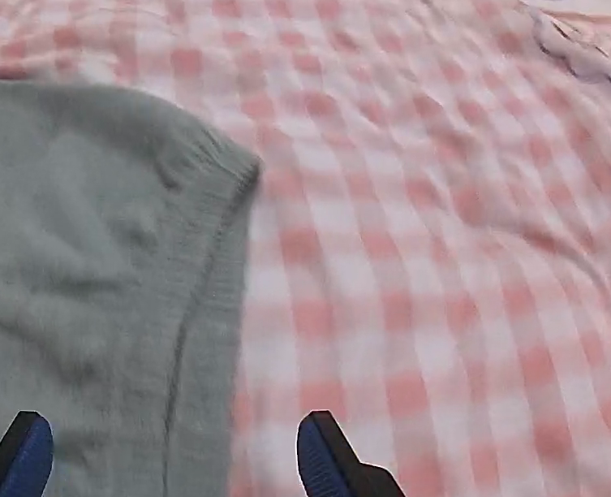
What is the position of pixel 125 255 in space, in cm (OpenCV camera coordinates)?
(-7.1, 0.2, 19.0)

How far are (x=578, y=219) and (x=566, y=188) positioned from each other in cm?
2.2

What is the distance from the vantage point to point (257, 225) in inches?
8.57

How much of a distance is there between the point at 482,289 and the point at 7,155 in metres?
0.25

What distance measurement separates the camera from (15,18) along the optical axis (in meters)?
0.29

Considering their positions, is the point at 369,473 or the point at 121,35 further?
the point at 121,35

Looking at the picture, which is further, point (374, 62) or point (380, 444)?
point (374, 62)

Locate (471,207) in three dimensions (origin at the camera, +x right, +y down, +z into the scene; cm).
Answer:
(9.2, -2.3, 26.3)

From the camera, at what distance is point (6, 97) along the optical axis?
0.806 ft

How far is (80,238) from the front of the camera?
0.643 feet

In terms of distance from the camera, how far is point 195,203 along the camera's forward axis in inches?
8.12

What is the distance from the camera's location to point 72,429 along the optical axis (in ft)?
0.48

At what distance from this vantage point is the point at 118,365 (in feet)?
0.53

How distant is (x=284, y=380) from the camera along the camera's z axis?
0.18m

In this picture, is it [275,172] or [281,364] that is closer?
[281,364]

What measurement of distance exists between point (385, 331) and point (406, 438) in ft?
0.14

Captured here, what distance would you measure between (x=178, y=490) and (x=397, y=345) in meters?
0.10

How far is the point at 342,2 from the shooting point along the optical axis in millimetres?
351

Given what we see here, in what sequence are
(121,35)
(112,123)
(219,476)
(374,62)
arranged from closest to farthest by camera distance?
(219,476)
(112,123)
(121,35)
(374,62)

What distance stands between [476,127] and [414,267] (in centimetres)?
12.7

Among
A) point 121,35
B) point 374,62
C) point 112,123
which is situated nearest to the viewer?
point 112,123

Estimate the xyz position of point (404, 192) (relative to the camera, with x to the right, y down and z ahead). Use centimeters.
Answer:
(5.2, -2.9, 25.5)
